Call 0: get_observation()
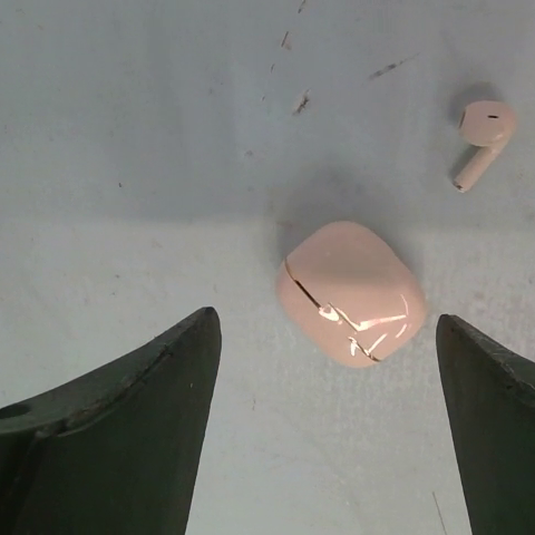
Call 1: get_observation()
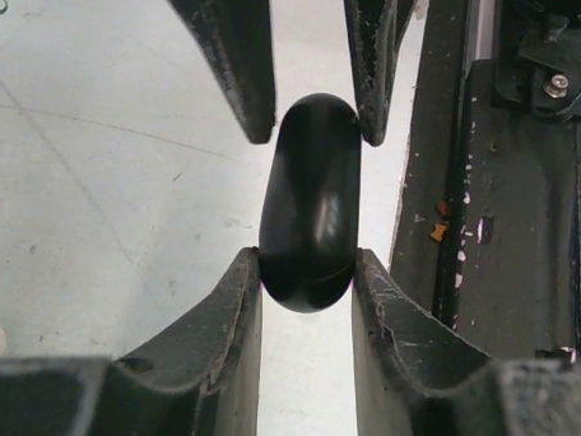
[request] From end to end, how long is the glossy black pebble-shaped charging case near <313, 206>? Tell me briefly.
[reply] That's around 0.059m.
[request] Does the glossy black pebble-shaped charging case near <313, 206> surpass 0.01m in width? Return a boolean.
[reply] True
